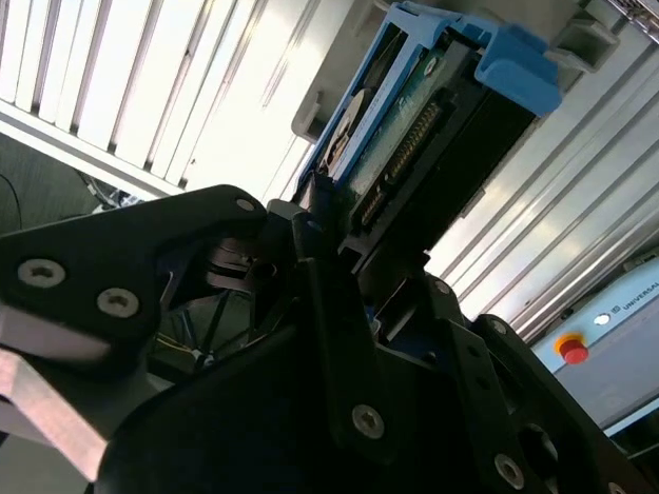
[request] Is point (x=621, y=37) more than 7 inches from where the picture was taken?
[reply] Yes.
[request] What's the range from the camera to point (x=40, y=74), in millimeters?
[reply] 402 millimeters.
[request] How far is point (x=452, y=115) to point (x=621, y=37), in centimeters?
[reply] 38.5 centimeters.
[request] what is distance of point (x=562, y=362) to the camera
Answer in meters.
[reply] 0.524 meters.
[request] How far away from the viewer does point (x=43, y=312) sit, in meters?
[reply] 0.061 meters.
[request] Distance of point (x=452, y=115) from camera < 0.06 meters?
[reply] No.
